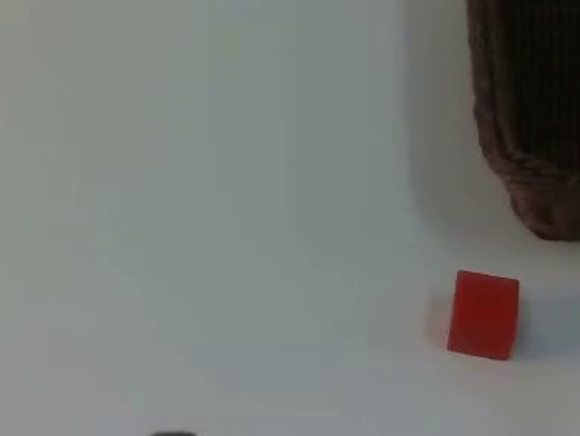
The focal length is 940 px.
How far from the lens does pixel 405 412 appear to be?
0.444 meters

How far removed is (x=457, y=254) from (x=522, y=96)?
0.119 m

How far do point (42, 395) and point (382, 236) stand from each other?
0.196 meters

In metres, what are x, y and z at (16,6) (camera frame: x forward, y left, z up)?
(0.641, 0.188, 0.145)

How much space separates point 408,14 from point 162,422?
332 millimetres

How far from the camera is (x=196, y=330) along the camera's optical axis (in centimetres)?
47.3

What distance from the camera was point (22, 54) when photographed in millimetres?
609

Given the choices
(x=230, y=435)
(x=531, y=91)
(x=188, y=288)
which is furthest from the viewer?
(x=531, y=91)

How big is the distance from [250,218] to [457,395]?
0.148 meters

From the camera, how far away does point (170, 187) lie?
535 millimetres

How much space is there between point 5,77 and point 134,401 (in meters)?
0.255

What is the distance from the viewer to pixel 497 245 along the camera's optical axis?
0.508 meters

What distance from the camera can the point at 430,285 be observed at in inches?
19.33

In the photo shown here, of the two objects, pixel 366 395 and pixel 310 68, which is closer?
pixel 366 395

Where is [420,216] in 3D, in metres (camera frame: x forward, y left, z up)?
(0.521, -0.071, 0.001)

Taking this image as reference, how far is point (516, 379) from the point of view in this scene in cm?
45.5

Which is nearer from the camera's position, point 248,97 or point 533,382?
point 533,382

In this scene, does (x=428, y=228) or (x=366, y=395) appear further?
(x=428, y=228)

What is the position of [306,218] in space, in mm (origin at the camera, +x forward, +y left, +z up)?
(520, -9, 0)

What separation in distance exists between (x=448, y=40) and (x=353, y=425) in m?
0.283

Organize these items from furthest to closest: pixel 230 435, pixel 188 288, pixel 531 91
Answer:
pixel 531 91 → pixel 188 288 → pixel 230 435

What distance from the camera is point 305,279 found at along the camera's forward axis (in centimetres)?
49.3

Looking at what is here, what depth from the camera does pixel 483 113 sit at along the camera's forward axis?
47.4 centimetres
